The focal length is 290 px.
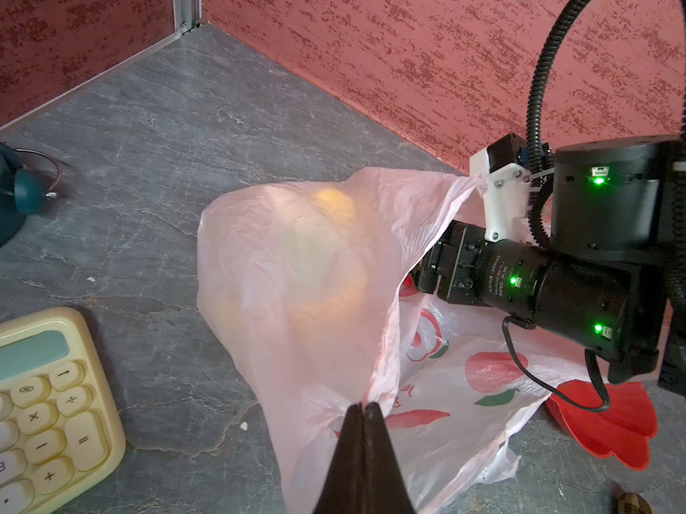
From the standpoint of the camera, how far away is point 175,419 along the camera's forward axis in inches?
9.96

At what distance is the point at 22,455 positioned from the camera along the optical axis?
202mm

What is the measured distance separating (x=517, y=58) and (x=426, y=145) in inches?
8.43

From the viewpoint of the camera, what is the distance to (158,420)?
9.82 inches

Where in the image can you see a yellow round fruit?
[332,204]

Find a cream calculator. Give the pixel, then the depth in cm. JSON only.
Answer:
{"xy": [22, 401], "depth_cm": 21.1}

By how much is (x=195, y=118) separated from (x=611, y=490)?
74.9 centimetres

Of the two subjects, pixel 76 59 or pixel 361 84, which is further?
pixel 361 84

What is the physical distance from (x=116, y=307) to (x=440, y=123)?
0.61 meters

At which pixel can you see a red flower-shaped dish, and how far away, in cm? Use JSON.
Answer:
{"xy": [600, 422], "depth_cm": 39.6}

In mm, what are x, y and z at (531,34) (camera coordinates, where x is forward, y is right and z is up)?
(453, 312, 343)

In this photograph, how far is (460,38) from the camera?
1.590ft

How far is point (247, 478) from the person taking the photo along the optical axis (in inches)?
9.81

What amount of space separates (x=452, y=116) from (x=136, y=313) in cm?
60.5

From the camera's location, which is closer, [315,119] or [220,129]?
[220,129]

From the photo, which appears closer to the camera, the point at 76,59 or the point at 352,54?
the point at 76,59

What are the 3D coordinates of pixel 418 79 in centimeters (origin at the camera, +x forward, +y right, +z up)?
(55.1, 14.8, 32.3)

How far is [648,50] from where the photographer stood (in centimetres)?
42.4

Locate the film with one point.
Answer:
[302,290]

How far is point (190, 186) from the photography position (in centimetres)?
37.0

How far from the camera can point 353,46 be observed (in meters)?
0.54
